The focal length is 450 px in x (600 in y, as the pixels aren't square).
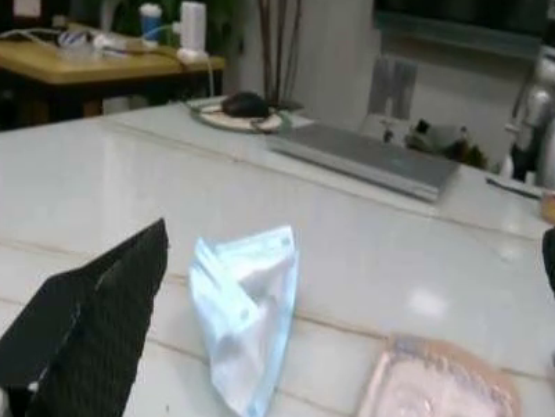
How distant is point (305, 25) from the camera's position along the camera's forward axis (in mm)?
2934

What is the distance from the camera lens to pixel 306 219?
59.9 cm

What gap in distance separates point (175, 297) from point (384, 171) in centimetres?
41.6

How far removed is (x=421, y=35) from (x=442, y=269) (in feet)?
6.847

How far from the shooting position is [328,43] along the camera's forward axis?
9.323 ft

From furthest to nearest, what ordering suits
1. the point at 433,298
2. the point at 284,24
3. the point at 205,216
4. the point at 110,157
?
the point at 284,24 → the point at 110,157 → the point at 205,216 → the point at 433,298

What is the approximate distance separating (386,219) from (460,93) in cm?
208.6

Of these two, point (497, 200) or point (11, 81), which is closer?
point (497, 200)

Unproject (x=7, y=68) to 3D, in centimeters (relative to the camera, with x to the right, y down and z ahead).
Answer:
(-84.4, -32.7, 146.7)

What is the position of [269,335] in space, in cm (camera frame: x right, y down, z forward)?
(-0.6, 7.2, 33.6)

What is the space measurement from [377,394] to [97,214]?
380mm

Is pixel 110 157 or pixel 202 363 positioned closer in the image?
pixel 202 363

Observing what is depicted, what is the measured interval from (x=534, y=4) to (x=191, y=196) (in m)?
2.065

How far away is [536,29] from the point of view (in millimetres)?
2045

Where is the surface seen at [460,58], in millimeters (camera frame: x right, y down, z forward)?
(1004, -615, 2422)

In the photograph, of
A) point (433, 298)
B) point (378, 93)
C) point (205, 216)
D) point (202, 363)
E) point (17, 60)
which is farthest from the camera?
point (378, 93)

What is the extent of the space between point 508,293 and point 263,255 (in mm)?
293

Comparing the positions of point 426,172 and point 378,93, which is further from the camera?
point 378,93

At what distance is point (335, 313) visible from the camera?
0.426 metres

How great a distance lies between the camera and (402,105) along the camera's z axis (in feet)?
7.052

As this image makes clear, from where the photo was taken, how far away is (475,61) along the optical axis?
237.7cm

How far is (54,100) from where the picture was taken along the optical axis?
1366 millimetres

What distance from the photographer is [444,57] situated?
2468mm
